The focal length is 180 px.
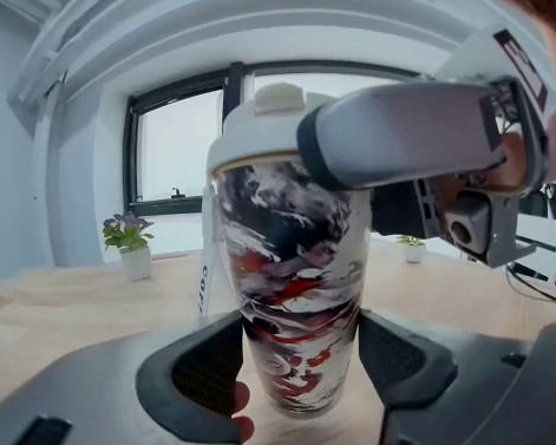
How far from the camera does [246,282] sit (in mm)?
67

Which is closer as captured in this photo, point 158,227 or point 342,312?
point 342,312

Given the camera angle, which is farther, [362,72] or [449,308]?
[362,72]

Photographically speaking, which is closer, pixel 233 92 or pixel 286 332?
pixel 286 332

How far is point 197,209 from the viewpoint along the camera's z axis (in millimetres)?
1122

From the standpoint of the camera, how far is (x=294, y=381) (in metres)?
0.071

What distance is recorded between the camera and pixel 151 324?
0.201m

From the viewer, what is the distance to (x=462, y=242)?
0.081 metres

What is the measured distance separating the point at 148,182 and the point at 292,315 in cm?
154.3

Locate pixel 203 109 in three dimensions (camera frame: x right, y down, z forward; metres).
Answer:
(-0.503, -0.748, 1.042)

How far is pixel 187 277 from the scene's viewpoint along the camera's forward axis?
35.9 centimetres

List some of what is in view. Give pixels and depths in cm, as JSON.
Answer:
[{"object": "travel cup", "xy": [294, 283], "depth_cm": 5.9}]

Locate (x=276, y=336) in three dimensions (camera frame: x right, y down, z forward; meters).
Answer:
(-0.001, 0.048, 0.067)

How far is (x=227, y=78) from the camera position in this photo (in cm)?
95.1

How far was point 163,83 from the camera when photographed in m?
0.998

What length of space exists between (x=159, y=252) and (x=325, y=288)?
59.86 inches

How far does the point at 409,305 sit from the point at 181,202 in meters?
1.275

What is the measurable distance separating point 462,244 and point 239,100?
47.18 inches
